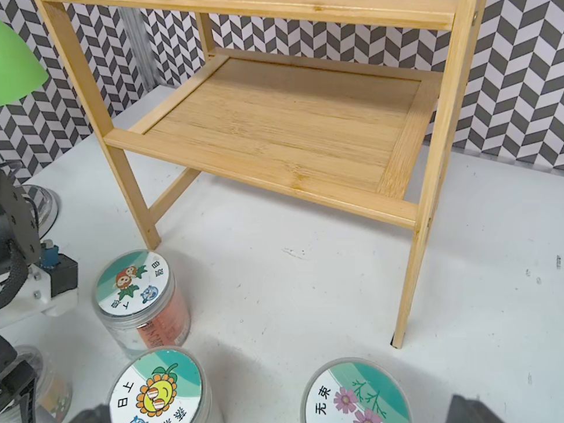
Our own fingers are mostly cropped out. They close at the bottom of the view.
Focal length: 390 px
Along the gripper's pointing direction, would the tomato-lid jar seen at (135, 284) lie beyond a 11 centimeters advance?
yes

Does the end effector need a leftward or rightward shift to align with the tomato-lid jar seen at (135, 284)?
left

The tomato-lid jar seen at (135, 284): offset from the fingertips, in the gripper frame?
left: 12.3 centimeters, down: 15.8 centimeters, forward: 24.6 centimeters

